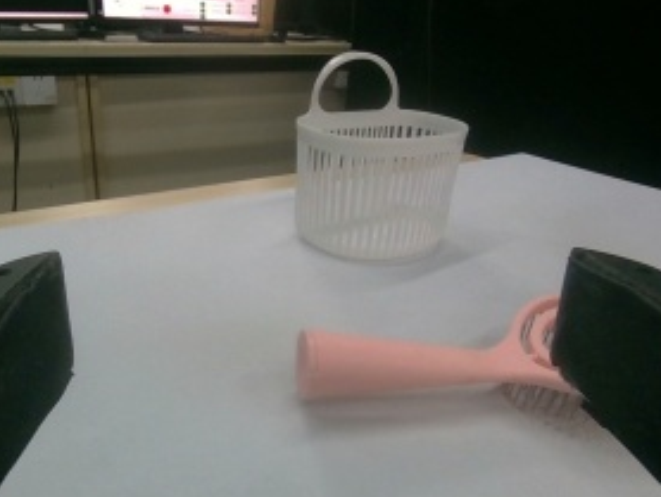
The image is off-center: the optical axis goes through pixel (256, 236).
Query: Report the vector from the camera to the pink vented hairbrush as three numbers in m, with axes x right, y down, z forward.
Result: [0.042, 0.056, 0.223]
